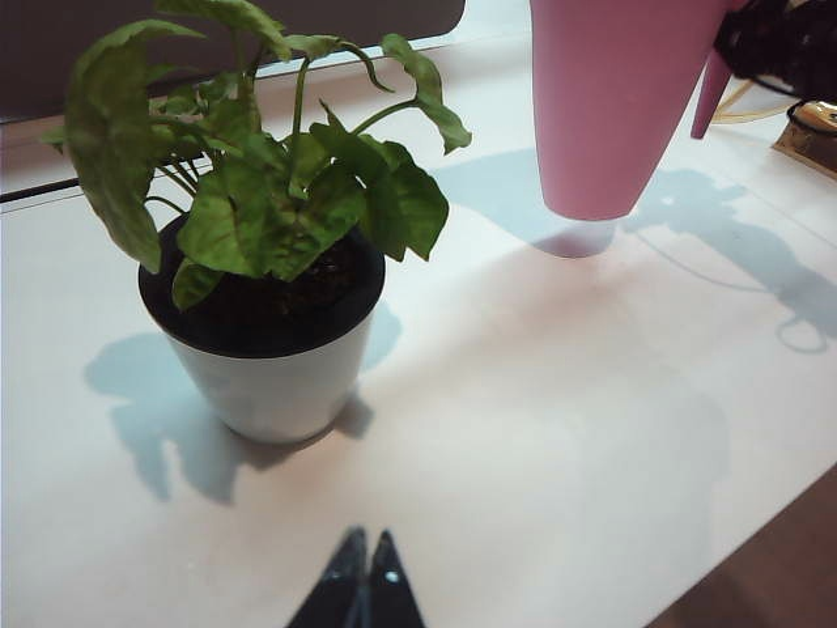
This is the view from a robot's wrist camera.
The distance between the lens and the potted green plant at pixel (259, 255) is 22.7 centimeters.
